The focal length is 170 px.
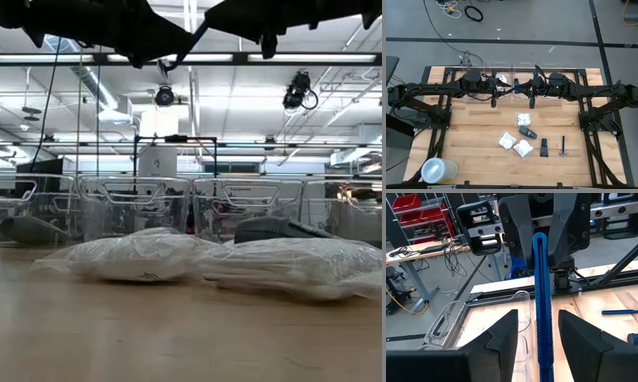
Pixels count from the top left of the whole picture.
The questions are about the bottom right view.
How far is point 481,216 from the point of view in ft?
0.617

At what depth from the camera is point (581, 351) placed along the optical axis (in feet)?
0.235

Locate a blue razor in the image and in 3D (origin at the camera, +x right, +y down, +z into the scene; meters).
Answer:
[618, 312], at (0.309, 0.072, 0.467)

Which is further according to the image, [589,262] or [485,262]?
[485,262]

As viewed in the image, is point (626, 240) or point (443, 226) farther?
point (626, 240)

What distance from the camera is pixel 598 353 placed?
5.8cm

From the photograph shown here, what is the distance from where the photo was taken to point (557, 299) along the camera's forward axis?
594 mm

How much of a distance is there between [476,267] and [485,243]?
3236 millimetres

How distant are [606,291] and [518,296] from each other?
0.313m

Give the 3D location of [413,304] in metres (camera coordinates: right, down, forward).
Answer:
(-1.476, 0.256, 2.632)

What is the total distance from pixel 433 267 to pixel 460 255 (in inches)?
27.02

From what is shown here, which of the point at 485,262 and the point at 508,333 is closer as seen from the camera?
the point at 508,333

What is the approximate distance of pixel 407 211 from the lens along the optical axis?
4223 millimetres

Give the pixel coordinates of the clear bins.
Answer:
(454, 323)

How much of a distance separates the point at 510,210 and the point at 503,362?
129mm

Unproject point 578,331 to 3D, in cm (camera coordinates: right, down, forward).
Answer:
(3.0, 2.0, 7.4)

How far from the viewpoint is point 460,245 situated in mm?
1956

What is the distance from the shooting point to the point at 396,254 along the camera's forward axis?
7.116 feet

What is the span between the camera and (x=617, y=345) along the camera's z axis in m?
0.059
